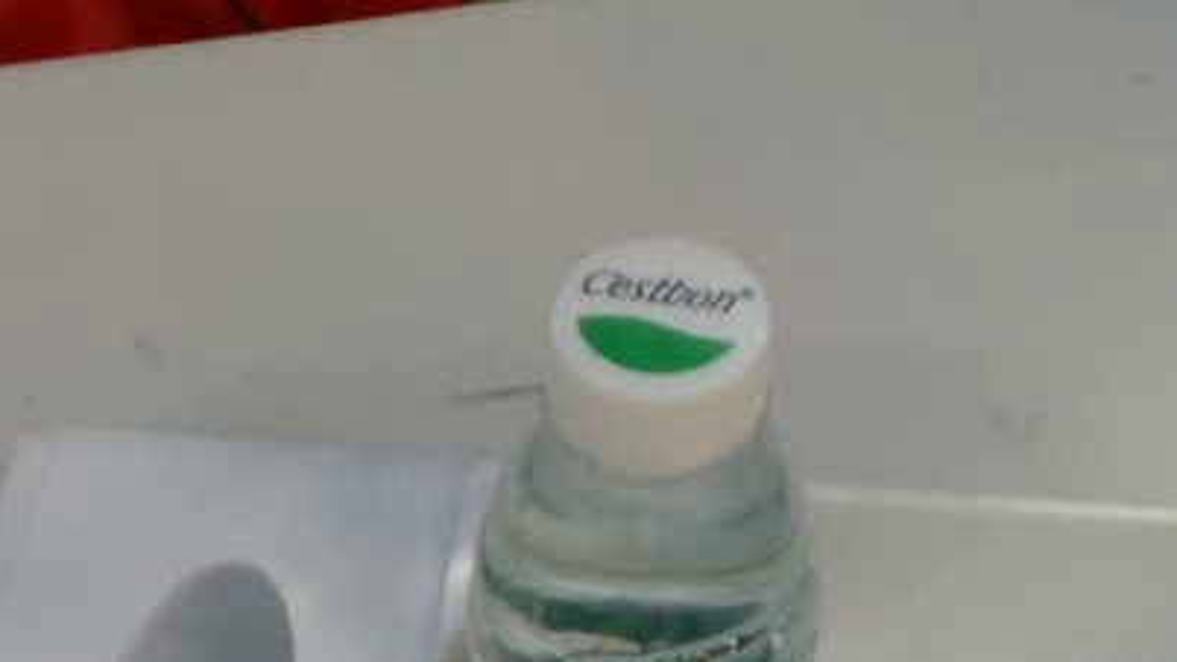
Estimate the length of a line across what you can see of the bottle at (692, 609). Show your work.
Physical span ≈ 5.7 cm
Edges: (469, 609), (815, 609)
Apparent span = 815 - 469 = 346 px
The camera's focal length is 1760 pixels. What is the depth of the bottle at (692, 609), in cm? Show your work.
Depth = focal length × physical span / apparent span = 1760 × 5.7 / 346 = 29.0 cm
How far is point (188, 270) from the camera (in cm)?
53.2
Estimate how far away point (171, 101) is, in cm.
57.6
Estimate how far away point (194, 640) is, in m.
0.387
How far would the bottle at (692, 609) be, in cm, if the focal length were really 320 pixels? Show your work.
Depth = focal length × physical span / apparent span = 320 × 5.7 / 346 = 5.3 cm
